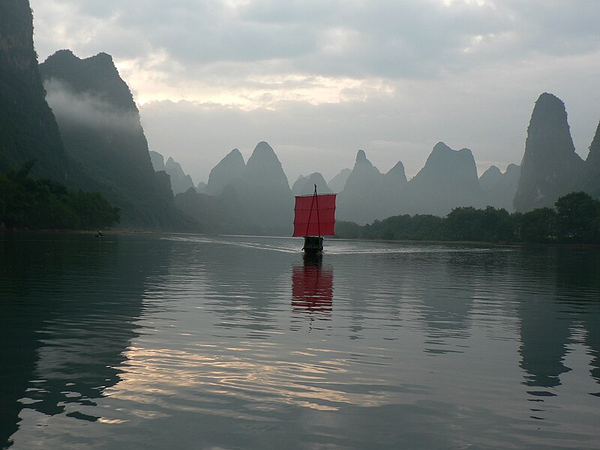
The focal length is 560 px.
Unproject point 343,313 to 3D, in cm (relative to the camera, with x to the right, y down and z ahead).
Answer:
(165, 334, 2094)

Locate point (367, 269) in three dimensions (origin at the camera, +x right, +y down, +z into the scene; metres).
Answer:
(6.03, 3.96, 49.53)

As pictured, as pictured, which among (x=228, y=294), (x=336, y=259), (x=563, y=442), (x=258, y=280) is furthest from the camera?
(x=336, y=259)

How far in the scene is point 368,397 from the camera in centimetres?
1005

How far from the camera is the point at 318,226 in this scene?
77875 mm

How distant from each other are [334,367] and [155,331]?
238 inches

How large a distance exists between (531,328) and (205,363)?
12.0 meters

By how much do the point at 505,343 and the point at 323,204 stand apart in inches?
2424

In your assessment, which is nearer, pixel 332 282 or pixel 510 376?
pixel 510 376

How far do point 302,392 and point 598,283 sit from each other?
34691 mm

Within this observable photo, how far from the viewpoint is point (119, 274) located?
34.4 meters

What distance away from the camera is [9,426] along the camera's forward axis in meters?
8.16

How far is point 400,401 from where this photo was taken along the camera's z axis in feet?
32.5

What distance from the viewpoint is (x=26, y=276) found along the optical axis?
3003 cm

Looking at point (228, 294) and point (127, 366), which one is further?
point (228, 294)

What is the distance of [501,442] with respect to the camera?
26.5ft

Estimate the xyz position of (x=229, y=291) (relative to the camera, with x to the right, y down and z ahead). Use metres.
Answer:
(-3.51, 3.33, 27.94)

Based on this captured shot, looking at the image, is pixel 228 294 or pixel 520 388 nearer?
pixel 520 388

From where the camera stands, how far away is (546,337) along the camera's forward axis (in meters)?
17.1

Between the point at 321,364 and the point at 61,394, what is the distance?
5.39m

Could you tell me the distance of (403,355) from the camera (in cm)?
1384

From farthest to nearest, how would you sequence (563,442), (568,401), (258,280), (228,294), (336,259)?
(336,259) → (258,280) → (228,294) → (568,401) → (563,442)

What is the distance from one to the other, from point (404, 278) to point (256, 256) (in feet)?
102
